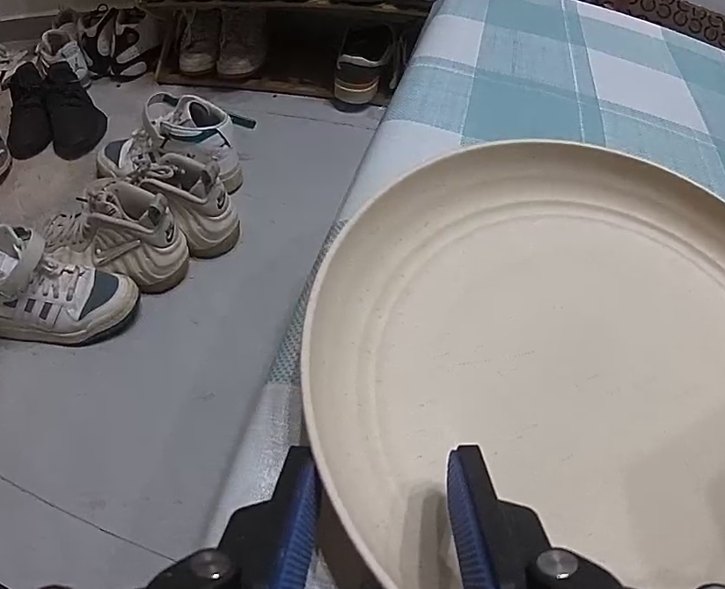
Prompt: How far is the surface at (120, 41) from where the picture was taken (metres)? Reply in plain English.
Response: The photo places the surface at (120, 41) at a depth of 1.050 metres.

Prompt: Which is the far one, the surface at (702, 580) or the surface at (691, 190)? Reply in plain English.
Response: Ranking the surface at (702, 580) and the surface at (691, 190) by depth, the farther comes out as the surface at (691, 190).

Prompt: What's the camera's distance to the surface at (617, 455) (metres)? Reply in plain English.
Response: Relative to the camera, the surface at (617, 455) sits at a depth of 0.139 metres.

Prompt: For this image, determine the depth of the surface at (557, 32). (in metres) Reply in plain English.
Response: The surface at (557, 32) has a depth from the camera of 0.337 metres.

